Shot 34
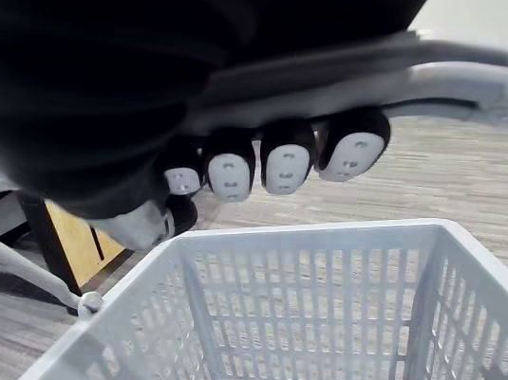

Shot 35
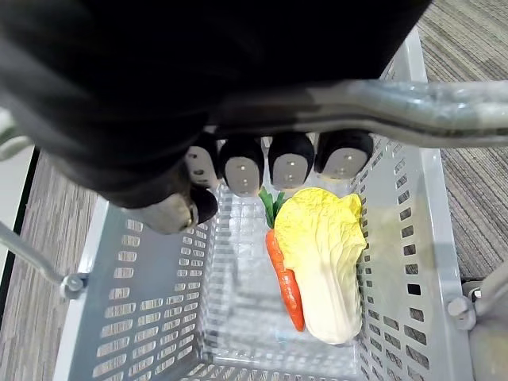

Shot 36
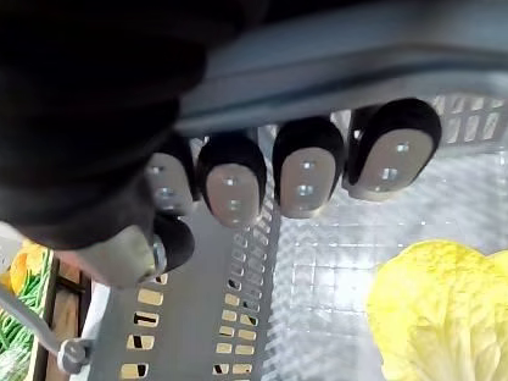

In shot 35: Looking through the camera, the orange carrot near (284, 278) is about 11.7 in away.
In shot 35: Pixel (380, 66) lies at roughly 2.5 in from the camera.
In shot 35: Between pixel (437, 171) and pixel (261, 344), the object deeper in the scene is pixel (261, 344).
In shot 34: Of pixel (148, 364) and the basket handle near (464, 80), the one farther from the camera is pixel (148, 364).
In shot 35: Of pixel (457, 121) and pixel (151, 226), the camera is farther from pixel (151, 226).
